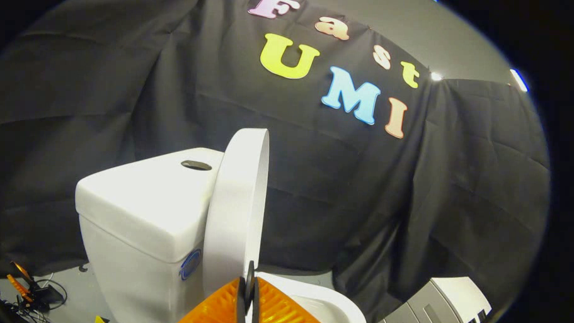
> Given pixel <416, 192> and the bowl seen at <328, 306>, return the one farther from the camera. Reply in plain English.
pixel <416, 192>
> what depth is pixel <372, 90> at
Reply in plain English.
The depth is 1.086 metres.
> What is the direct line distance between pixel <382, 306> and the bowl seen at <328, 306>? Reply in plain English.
They're about 0.875 metres apart.
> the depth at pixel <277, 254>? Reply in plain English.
Pixel <277, 254> sits about 1.156 metres away.
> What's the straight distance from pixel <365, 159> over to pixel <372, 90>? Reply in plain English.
I'd say 0.489 metres.
